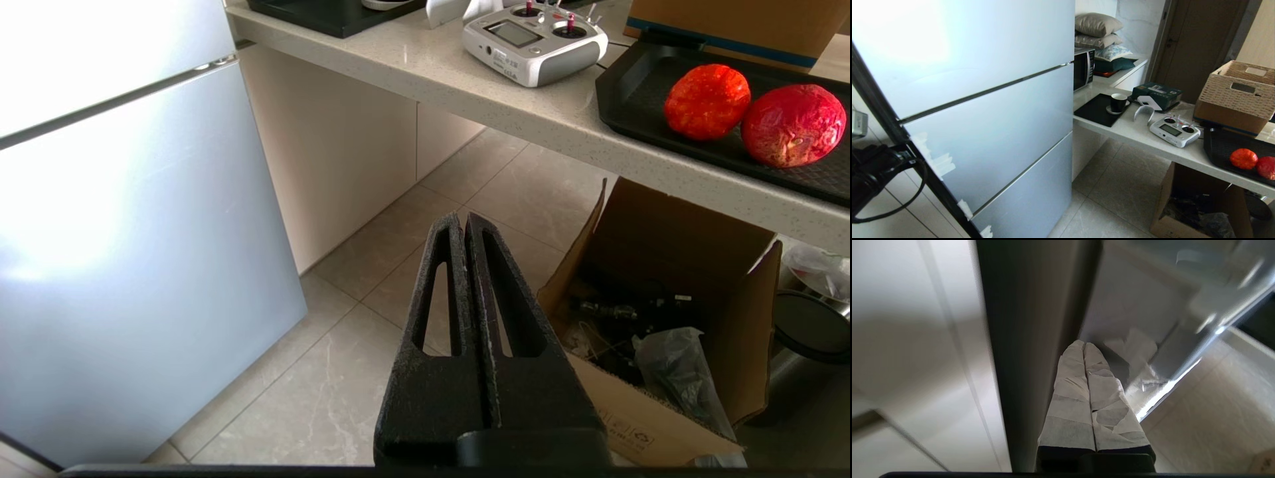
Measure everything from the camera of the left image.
How far does the spot at [415, 115] sit from the spot at [322, 410] (metres)? Roughly is fine. 0.95 metres
Tell me the distance from the camera to the black tray at pixel [638, 79]. Give it in metres. Roughly is fine. 0.58 metres
How far is the spot at [322, 410] from me, looking through this camera (metres)? Roughly is fine. 1.10 metres
